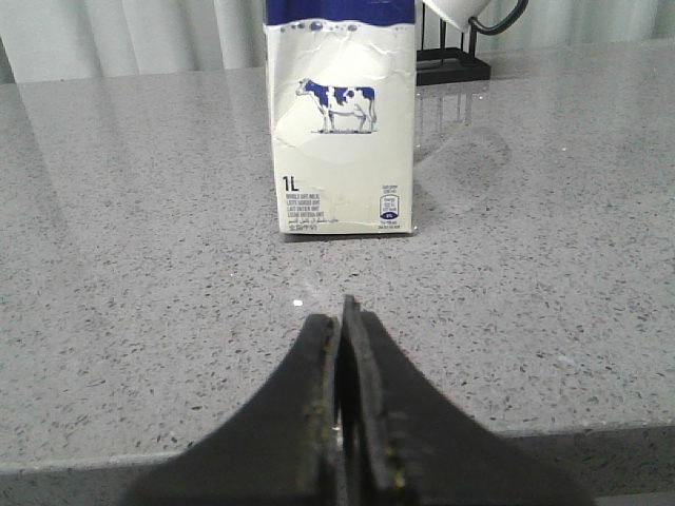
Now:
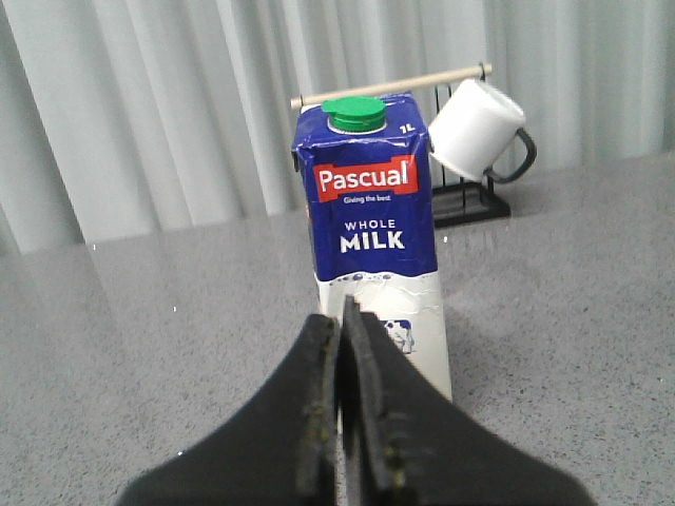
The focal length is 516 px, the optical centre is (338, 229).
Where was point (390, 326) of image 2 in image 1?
[352, 96]
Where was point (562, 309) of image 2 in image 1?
[538, 148]
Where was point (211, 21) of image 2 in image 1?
out of view
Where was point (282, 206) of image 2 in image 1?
[241, 61]
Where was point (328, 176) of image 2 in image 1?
out of view
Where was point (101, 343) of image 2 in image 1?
[19, 159]
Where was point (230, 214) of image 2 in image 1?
[182, 63]
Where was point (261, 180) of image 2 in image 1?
[219, 27]
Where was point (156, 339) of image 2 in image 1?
[83, 159]
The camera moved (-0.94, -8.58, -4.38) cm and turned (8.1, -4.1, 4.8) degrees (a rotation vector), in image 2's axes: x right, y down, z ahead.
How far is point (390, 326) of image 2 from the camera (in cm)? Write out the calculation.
In image 1: (352, 96)
Lens distortion: small
Corrected for the turn = (352, 96) rotated by (-8.1, 4.1, -4.8) degrees = (380, 169)
Shift in y = 169 - 326 = -157 px
Pixels from centre = 169 - 229 = -60 px
Depth = (focal length · move down - pixels from centre · move ahead) / shift = (516 · (-8.58) - (-60) · (-4.38)) / (-157) = (-4427.28 - 262.8) / (-157) = -4690.08 / (-157) = 29.9 cm
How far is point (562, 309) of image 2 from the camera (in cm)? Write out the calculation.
In image 1: (538, 148)
Lens distortion: small
Corrected for the turn = (538, 148) rotated by (-8.1, 4.1, -4.8) degrees = (574, 202)
Shift in y = 202 - 309 = -107 px
Pixels from centre = 202 - 229 = -27 px
Depth = (focal length · move down - pixels from centre · move ahead) / shift = (516 · (-8.58) - (-27) · (-4.38)) / (-107) = (-4427.28 - 118.26) / (-107) = -4545.54 / (-107) = 42.5 cm
